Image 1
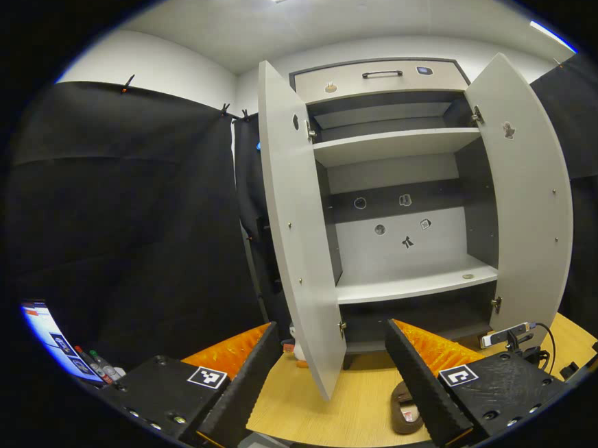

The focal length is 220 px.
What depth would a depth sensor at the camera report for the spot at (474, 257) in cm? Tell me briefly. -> Close to 58.2 centimetres.
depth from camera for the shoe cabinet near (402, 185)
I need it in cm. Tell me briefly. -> Around 72.0 centimetres.
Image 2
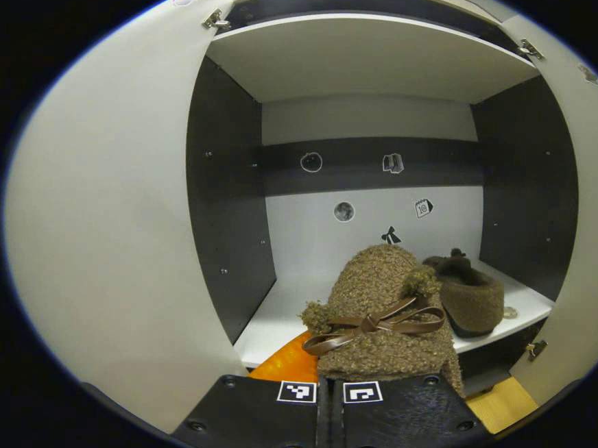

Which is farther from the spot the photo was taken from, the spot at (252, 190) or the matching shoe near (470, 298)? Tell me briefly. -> It would be the spot at (252, 190).
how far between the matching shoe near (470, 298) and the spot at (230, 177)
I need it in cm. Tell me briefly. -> I'd say 36.0 centimetres.
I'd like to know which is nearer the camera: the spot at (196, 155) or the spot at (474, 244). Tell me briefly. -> The spot at (196, 155) is closer to the camera.
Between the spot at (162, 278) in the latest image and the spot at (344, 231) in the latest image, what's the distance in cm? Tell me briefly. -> It comes to 36.7 centimetres.
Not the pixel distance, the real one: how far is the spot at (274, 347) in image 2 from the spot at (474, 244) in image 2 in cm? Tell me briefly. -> About 50.0 centimetres, straight-line.
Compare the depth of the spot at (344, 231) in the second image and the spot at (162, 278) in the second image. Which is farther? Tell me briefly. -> The spot at (344, 231) in the second image, it's more distant.
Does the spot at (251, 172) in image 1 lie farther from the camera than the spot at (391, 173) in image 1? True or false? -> True.
